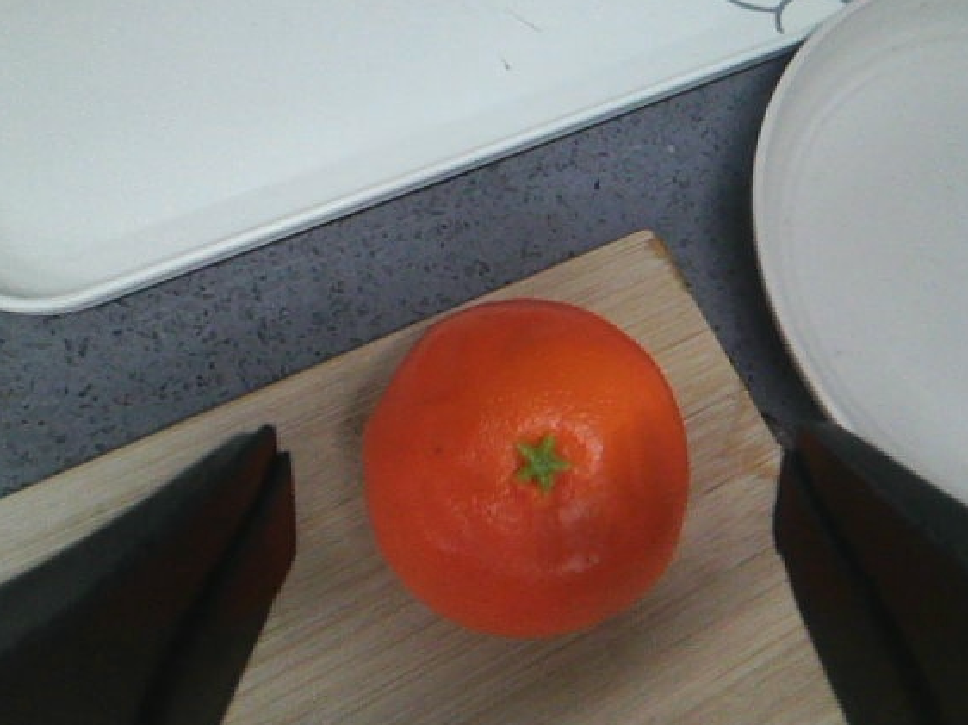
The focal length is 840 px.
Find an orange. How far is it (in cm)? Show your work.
Pixel: (524, 452)
Opposite edges: (526, 300), (526, 636)
Size in the image = 636 - 300 = 336 px
Real size ~ 6.8 cm
Distance = focal length * real size / size in the image = 840 * 6.8 / 336 = 17.0 cm
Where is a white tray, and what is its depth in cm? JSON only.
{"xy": [221, 81], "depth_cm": 25.6}
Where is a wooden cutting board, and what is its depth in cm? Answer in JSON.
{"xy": [712, 655], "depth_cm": 20.5}
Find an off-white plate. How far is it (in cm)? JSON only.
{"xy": [918, 198], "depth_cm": 27.7}
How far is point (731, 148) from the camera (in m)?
0.275
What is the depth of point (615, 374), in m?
0.171
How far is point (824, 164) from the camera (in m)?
0.277
